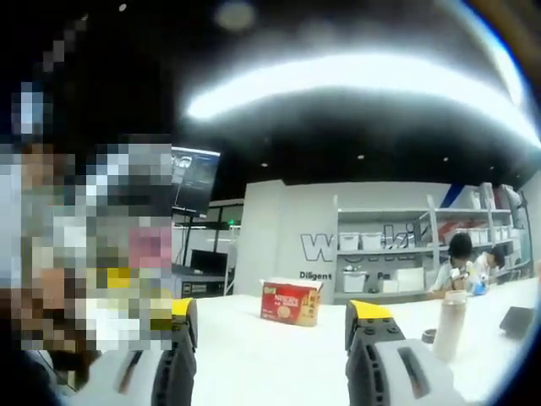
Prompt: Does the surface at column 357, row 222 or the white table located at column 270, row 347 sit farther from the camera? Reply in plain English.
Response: The surface at column 357, row 222 sits farther back.

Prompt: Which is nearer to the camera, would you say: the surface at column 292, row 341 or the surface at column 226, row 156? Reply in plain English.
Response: Pretty sure it's the surface at column 292, row 341.

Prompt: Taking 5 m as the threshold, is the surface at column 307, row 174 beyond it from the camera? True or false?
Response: False

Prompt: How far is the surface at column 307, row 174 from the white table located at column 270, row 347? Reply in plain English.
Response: It's about 2.85 m.

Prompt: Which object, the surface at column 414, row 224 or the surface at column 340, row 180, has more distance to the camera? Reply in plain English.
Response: That would be the surface at column 340, row 180.

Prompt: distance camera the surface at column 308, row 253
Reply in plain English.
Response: Approximately 2.84 m.

